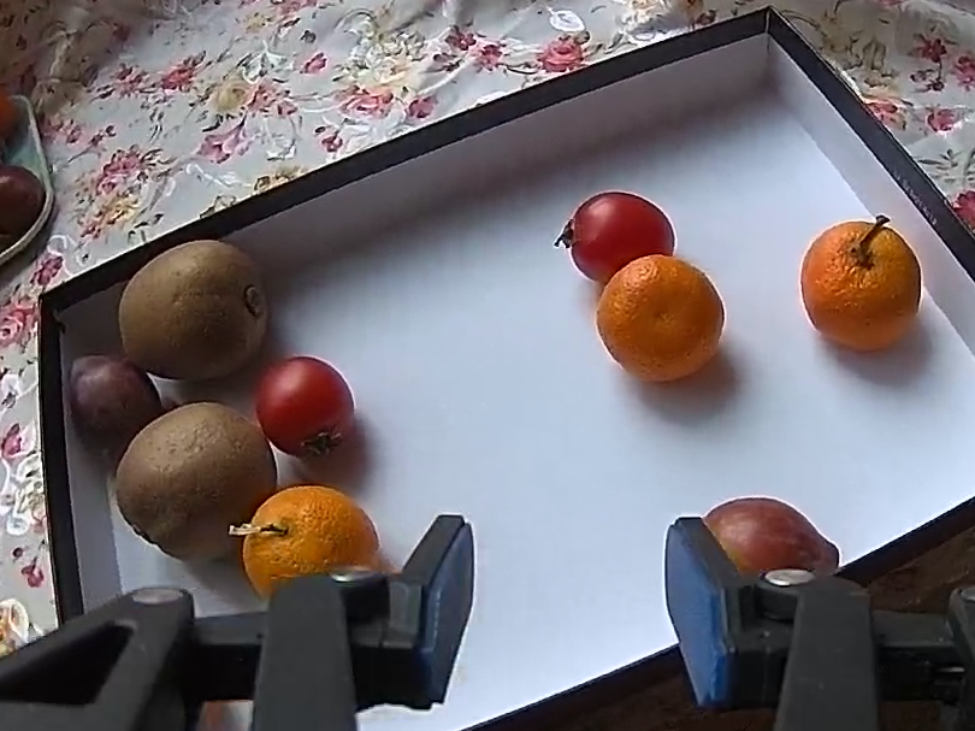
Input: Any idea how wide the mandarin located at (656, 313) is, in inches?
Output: 1.6 in
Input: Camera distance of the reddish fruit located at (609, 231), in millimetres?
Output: 314 mm
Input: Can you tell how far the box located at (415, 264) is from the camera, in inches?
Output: 13.7 in
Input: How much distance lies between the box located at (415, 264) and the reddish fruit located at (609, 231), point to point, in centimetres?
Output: 8.2 cm
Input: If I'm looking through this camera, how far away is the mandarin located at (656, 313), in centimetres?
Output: 28.7 cm
